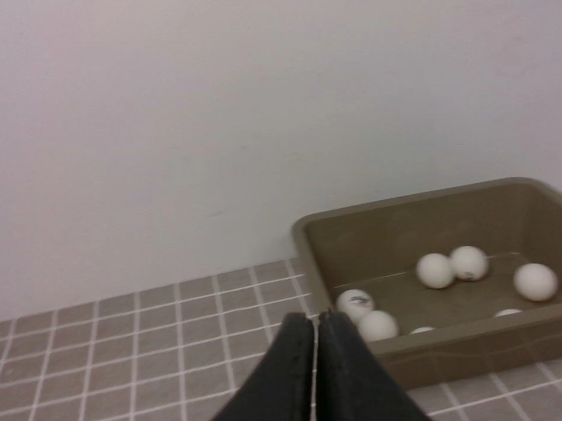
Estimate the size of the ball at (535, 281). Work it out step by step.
Physical size ≈ 3.9 cm
Edge pixels: (535, 263), (535, 301)
Size in pixels = 301 - 263 = 38 px
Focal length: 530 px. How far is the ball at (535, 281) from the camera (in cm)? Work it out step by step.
Distance = focal length · physical size / size in pixels = 530 · 3.9 / 38 = 54.4 cm
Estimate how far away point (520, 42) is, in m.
0.639
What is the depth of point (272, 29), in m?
0.550
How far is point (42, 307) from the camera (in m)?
0.628
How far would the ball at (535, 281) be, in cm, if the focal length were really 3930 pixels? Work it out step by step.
Distance = focal length · physical size / size in pixels = 3930 · 3.9 / 38 = 403.3 cm
